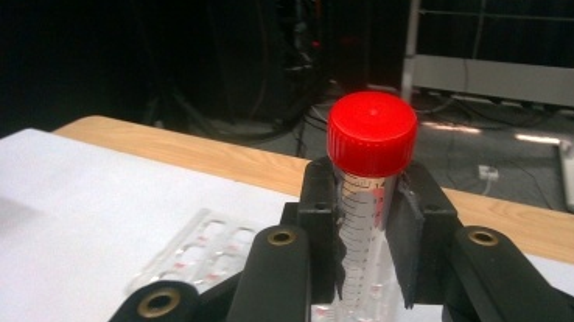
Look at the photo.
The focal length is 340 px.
- Planning a pinch grasp: is the red cap narrower than the 3 cm finger gap?
Options: Yes | No
- Yes
